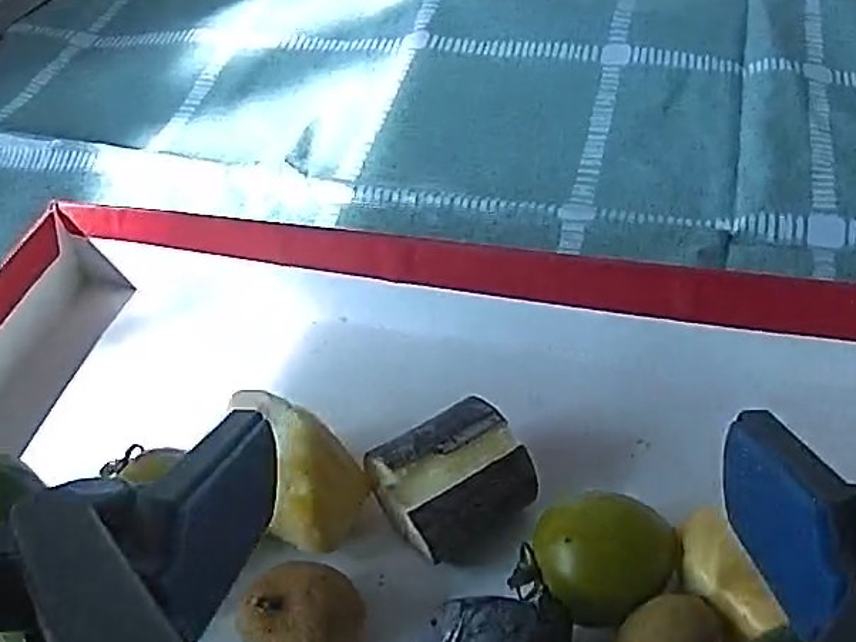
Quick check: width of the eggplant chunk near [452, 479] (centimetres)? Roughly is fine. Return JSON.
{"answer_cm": 4}
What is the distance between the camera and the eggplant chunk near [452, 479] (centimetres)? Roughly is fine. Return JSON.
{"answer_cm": 26}
